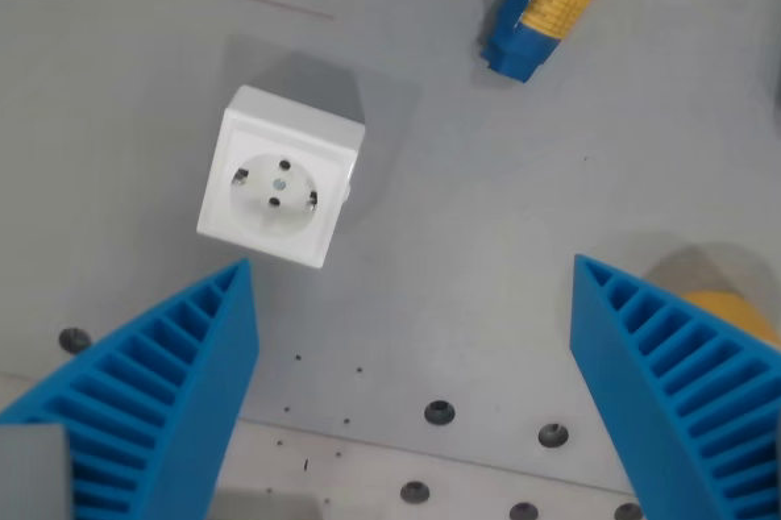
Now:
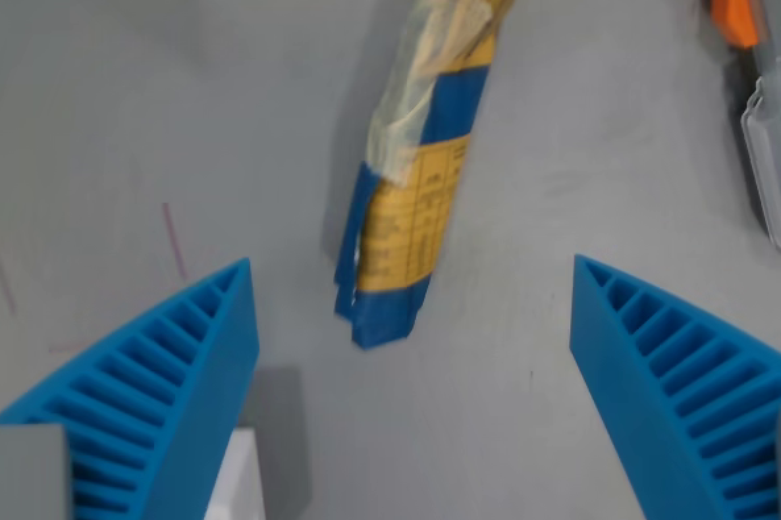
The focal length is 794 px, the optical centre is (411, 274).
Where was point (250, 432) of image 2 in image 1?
[363, 128]
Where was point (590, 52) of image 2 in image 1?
out of view
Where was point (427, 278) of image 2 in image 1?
[558, 41]
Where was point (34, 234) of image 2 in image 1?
out of view
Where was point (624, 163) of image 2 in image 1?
[717, 18]
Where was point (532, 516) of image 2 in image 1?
[534, 277]
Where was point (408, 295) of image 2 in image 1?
[545, 46]
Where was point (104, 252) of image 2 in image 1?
out of view
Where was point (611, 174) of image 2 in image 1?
[705, 23]
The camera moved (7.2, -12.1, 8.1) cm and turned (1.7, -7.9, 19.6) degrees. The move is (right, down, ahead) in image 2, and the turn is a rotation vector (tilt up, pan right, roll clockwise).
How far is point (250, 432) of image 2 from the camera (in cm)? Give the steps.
In image 1: (363, 128)
Lens distortion: small
Corrected for the turn = (363, 128) rotated by (-1.7, 7.9, -19.6) degrees = (429, 158)
Shift in y = 158 - 432 = -274 px
Pixels from centre = 158 - 274 = -116 px
Depth = (focal length * move down - pixels from centre * move ahead) / shift = (794 * (-12.1) - (-116) * 8.1) / (-274) = (-9607.4 - (-939.6)) / (-274) = -8667.8 / (-274) = 31.6 cm
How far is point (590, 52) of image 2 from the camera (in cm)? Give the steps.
In image 1: out of view, so can't triangulate
Estimated depth ≈ 26.6 cm
